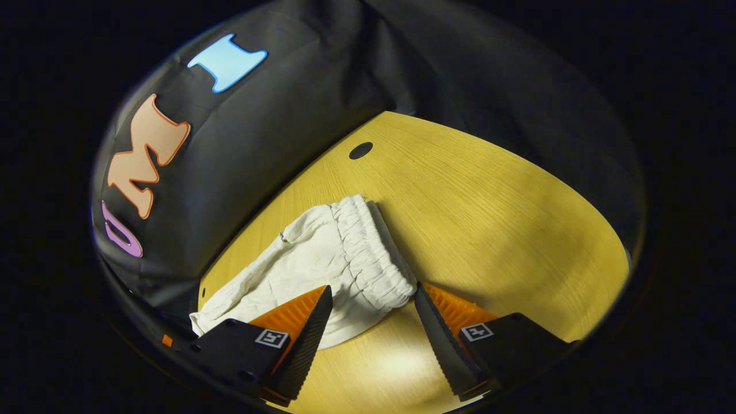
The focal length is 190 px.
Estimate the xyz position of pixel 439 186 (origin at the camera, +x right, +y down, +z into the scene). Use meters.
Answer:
(0.085, -0.034, 0.207)

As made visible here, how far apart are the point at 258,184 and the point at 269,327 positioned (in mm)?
483

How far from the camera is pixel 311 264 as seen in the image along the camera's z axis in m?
0.198

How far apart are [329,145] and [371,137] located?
13.7 cm

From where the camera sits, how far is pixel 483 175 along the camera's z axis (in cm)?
18.1

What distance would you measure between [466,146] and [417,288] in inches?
8.77

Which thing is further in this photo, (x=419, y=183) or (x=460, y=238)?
(x=419, y=183)

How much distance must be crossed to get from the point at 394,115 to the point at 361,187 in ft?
0.901

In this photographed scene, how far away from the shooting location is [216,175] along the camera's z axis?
369 mm

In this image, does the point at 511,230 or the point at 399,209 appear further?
the point at 399,209

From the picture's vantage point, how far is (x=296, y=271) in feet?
0.681

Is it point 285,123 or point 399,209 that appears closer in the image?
point 399,209

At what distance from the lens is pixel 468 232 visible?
6.08 inches

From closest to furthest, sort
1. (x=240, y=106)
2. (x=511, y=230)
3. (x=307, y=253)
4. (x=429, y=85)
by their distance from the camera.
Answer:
(x=511, y=230) → (x=307, y=253) → (x=240, y=106) → (x=429, y=85)

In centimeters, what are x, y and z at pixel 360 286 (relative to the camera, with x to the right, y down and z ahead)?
(-0.7, 7.0, 14.0)

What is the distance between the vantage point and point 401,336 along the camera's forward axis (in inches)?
4.72

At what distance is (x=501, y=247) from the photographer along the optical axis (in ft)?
0.417

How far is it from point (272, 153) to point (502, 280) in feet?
1.720

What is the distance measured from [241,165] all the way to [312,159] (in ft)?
0.666

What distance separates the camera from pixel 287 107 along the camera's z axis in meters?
0.348

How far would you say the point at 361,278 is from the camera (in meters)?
0.142

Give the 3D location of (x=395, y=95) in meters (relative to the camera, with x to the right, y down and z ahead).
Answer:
(0.076, -0.382, 0.430)

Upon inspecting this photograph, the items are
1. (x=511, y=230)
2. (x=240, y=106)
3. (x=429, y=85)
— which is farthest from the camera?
(x=429, y=85)
